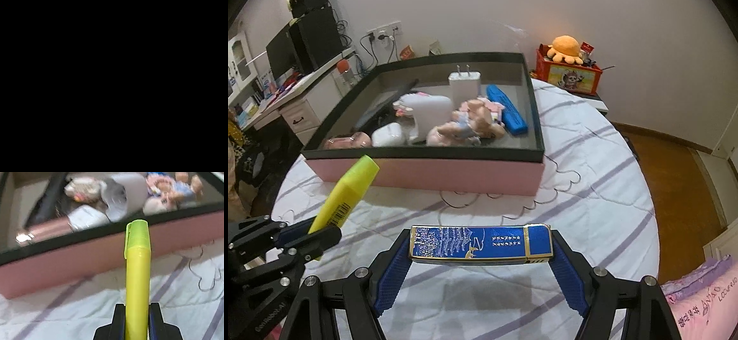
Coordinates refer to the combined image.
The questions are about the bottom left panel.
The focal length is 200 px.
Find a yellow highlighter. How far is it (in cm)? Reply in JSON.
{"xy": [137, 291], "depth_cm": 11.0}
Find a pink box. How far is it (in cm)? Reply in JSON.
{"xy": [107, 259], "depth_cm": 18.3}
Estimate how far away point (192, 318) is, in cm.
17.1
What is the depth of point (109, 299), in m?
0.178
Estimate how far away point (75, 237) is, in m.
0.152
